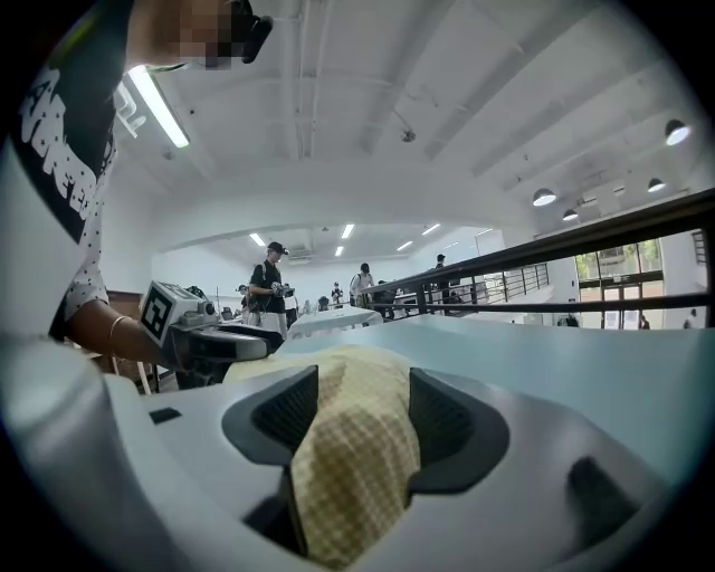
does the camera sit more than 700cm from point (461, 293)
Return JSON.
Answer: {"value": false}
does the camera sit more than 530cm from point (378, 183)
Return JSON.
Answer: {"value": false}
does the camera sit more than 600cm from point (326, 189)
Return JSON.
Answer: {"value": false}
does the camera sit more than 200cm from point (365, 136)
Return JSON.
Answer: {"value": true}
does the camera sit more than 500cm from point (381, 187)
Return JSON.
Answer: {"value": false}
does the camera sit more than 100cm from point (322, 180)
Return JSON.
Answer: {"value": true}
